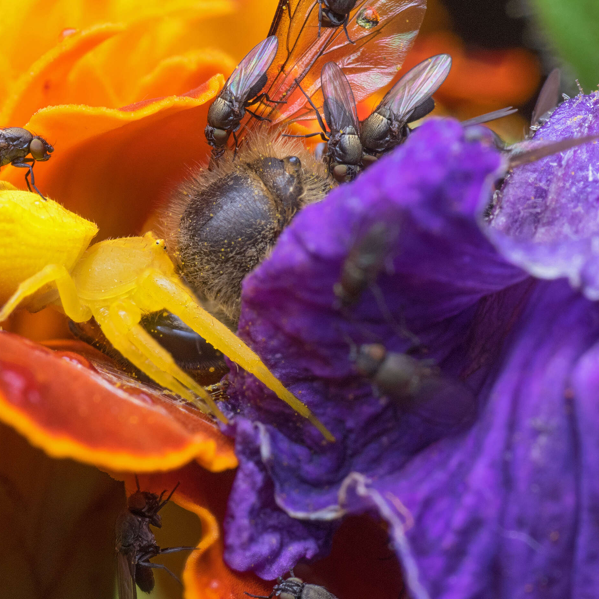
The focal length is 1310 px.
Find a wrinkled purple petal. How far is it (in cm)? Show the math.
Location: (409, 293)
Edge pixels: (239, 566), (459, 127)
Span in pixels = sqrt((459 - 239)**2 + (566 - 127)**2) = 491 px
Real span ~ 1.3 cm
Distance from the camera = focal length * real span / span in pixels = 1310 * 1.3 / 491 = 3.5 cm
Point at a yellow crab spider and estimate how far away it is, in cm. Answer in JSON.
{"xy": [81, 284], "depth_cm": 4.1}
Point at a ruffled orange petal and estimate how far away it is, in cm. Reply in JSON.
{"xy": [57, 393], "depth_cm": 3.3}
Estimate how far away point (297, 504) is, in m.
0.035
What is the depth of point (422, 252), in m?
0.032
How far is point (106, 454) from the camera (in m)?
0.032
